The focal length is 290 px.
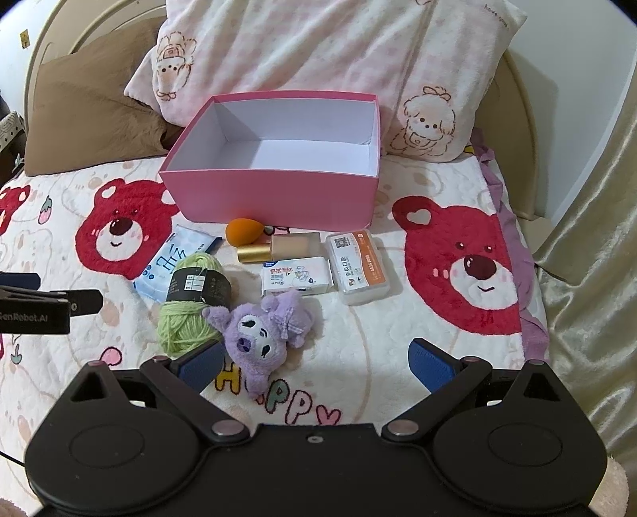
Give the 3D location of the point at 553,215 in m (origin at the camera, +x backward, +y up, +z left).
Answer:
(-0.710, 0.198, -0.752)

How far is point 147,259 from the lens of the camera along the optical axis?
401 millimetres

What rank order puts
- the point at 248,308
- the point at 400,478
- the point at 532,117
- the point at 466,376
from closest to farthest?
the point at 400,478 → the point at 466,376 → the point at 248,308 → the point at 532,117

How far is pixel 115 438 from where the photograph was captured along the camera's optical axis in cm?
4.6

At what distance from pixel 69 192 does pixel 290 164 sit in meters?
0.52

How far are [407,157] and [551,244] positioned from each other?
0.40 m

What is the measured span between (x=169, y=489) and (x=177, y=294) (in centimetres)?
28.3

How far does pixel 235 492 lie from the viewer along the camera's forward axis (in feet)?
0.13

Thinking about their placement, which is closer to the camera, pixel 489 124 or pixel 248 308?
pixel 248 308

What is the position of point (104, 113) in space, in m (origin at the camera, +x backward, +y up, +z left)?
(-0.451, 0.354, 0.453)

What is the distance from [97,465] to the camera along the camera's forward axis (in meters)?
0.04

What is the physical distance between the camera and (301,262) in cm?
36.7

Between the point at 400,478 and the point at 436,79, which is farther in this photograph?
the point at 436,79

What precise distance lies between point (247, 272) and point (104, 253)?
26.2 cm

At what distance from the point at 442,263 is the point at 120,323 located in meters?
0.44

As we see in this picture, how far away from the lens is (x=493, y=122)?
506 mm

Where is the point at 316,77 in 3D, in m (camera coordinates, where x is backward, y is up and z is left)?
(-0.419, 0.334, -0.002)

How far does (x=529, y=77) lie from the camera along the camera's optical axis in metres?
0.42

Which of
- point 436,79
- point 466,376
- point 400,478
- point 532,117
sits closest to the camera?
point 400,478

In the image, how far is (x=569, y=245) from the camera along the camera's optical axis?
1.580ft

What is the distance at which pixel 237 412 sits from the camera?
28.9 cm

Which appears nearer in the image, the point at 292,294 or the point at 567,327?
the point at 292,294

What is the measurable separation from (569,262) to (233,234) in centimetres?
69.5
